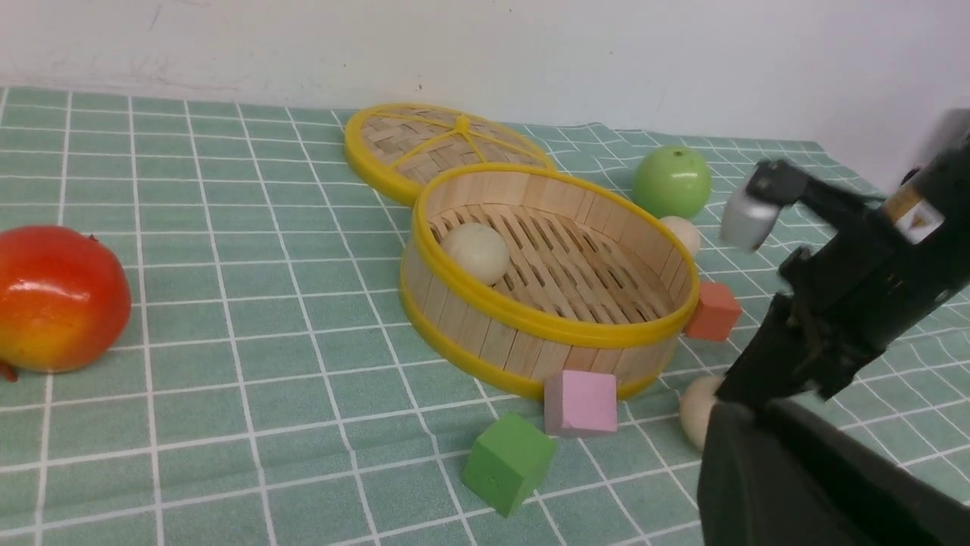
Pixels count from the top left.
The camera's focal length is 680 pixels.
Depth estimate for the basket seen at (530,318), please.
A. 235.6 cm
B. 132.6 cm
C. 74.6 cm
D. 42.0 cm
D
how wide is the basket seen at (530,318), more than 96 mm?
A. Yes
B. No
A
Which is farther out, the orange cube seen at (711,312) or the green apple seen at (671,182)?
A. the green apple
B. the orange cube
A
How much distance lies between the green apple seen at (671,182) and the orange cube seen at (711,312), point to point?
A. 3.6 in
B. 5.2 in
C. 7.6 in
C
